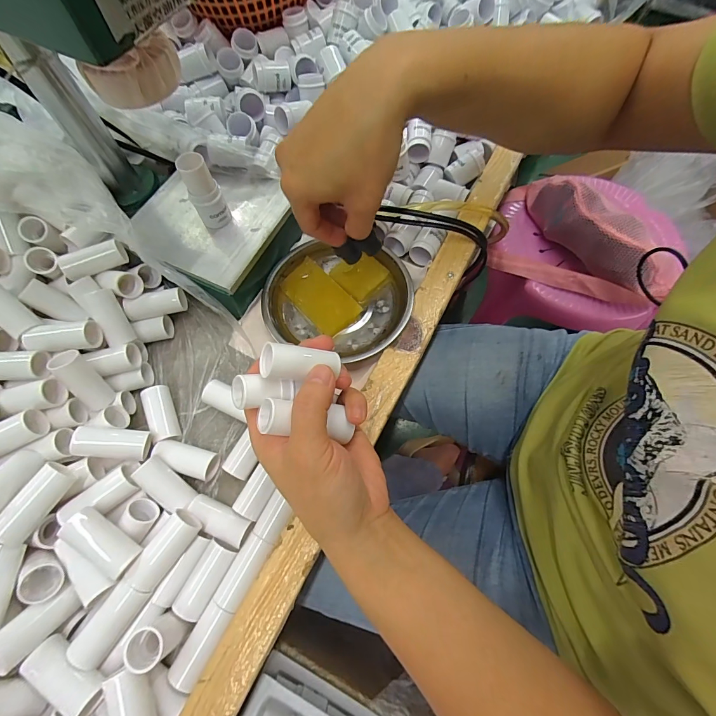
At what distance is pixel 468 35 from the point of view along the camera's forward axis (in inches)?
8.48

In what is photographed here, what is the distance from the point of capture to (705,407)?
0.200 meters

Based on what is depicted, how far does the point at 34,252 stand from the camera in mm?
282

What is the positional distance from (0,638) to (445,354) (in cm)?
41.8

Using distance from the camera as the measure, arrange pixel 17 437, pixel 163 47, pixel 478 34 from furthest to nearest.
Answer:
pixel 17 437 > pixel 478 34 > pixel 163 47

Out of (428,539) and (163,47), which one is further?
(428,539)

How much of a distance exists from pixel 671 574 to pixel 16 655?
14.10 inches

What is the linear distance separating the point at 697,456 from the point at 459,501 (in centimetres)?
25.6

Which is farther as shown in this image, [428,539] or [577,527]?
[428,539]

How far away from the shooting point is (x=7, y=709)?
0.197 meters

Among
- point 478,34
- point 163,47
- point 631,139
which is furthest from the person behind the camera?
point 631,139

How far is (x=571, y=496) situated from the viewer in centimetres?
28.6

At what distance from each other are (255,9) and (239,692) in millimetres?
574

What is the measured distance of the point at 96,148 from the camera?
0.302 m

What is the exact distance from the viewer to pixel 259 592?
23.2cm

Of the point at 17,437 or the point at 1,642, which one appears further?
the point at 17,437

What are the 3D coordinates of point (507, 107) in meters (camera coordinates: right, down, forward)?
(0.101, -0.170, 0.242)

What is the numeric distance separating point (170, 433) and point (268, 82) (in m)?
0.351

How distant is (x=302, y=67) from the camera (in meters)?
0.344

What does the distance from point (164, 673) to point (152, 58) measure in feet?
1.197

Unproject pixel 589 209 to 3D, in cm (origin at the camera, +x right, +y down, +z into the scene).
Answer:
(35.7, -23.0, 55.2)

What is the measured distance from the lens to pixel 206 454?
273mm

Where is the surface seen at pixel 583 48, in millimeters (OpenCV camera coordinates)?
(153, -210, 241)
